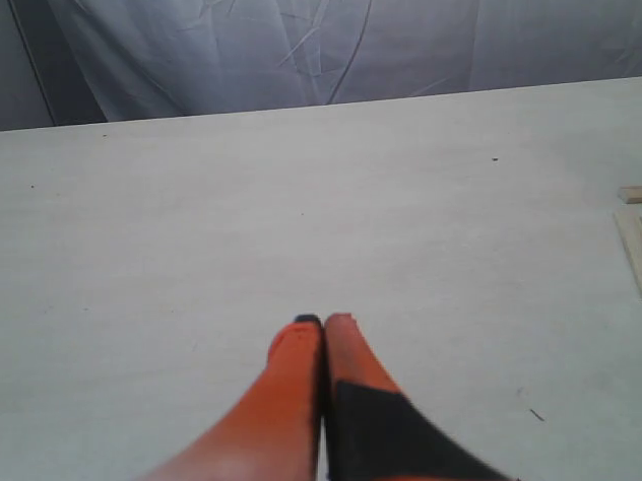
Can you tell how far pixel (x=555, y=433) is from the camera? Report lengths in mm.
287 mm
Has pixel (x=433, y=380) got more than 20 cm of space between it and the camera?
Yes
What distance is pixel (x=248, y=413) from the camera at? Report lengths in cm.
7.6 cm
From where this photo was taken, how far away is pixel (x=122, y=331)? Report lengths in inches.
13.9 in
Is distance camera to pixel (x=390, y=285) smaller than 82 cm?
Yes
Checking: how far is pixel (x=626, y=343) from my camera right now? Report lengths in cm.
33.6 cm
